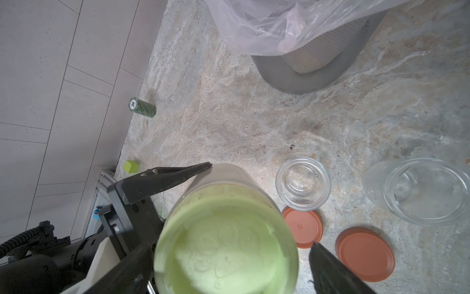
Would the gripper still be short of the rust-red lid at (364, 252) after advancing 2.3 in in the direction it points? Answer yes or no.
Answer:
Yes
Is the rust-red lid at (364, 252) leftward or rightward of the gripper?
Answer:
The rust-red lid at (364, 252) is positioned to the gripper's right.
camera view, up or down, to get the fingers pointed at the rust-red lid at (364, 252)
Answer:
Pointing the TCP at the rust-red lid at (364, 252) means moving it in the image down.
